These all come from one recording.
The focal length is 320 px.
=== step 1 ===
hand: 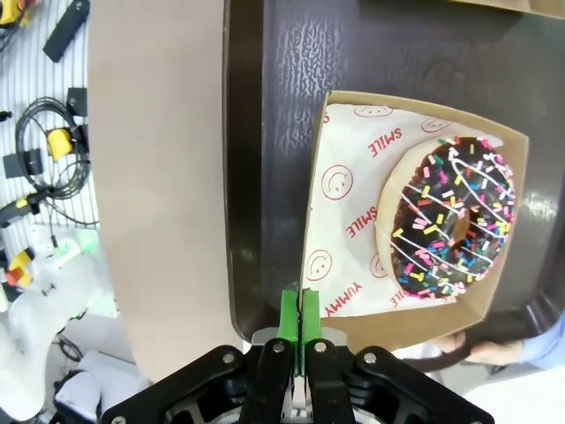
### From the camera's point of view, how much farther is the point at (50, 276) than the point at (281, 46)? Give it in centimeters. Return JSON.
{"answer_cm": 18.4}

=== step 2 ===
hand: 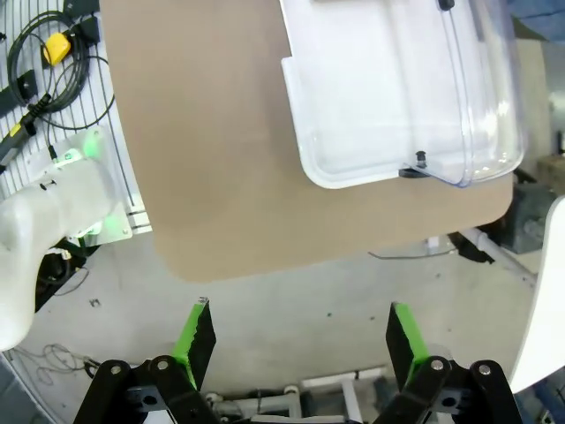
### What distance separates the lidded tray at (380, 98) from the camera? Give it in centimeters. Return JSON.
{"answer_cm": 40.3}

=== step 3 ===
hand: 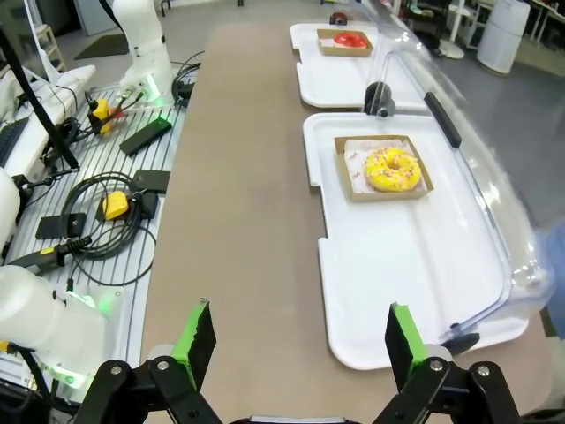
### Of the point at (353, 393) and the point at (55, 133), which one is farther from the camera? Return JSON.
{"answer": "point at (55, 133)"}

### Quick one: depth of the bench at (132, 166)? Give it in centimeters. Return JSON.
{"answer_cm": 75.7}

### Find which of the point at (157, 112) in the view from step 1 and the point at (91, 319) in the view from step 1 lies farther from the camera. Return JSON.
{"answer": "point at (91, 319) in the view from step 1"}

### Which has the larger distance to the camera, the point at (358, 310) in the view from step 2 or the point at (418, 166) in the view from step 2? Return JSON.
{"answer": "point at (358, 310) in the view from step 2"}

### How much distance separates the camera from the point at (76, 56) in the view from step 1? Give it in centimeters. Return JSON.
{"answer_cm": 49.7}

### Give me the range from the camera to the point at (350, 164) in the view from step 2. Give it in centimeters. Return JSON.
{"answer_cm": 43.2}

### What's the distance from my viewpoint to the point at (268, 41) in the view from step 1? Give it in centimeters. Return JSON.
{"answer_cm": 34.5}

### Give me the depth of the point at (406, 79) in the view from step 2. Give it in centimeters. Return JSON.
{"answer_cm": 39.4}

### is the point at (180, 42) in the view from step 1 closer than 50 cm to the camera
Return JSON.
{"answer": true}

